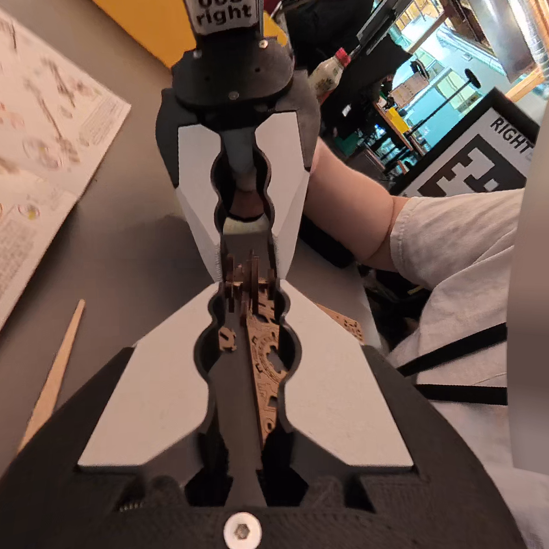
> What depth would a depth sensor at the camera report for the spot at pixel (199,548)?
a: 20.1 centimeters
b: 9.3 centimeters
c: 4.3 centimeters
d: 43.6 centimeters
c
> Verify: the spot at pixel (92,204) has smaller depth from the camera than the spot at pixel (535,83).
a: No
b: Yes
b
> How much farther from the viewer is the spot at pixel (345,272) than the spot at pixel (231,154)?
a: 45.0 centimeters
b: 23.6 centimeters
b
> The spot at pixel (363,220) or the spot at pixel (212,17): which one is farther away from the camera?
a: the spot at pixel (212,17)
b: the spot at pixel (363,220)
b
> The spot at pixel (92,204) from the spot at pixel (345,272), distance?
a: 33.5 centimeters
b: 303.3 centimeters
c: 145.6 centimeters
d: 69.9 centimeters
a
